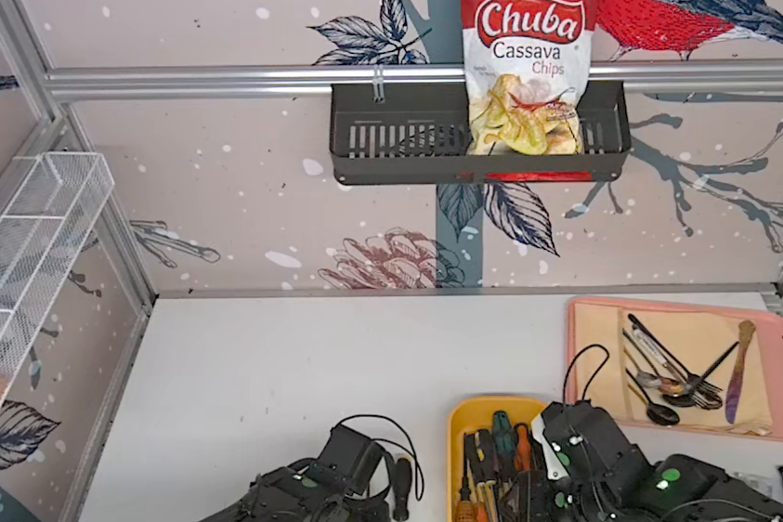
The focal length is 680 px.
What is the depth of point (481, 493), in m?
0.964
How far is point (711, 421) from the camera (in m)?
1.046
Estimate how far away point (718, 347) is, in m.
1.146
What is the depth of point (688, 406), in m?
1.059
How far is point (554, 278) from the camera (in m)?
1.261
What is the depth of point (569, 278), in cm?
125.9
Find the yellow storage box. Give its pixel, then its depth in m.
(492, 440), 0.996 m
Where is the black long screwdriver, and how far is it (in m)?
(402, 487), 0.949 m
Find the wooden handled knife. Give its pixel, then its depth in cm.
(747, 328), 116.5 cm
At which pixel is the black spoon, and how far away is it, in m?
(659, 414), 1.037 m
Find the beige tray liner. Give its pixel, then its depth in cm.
(651, 366), 111.3 cm
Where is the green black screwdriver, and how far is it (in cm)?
(504, 455), 98.0 cm
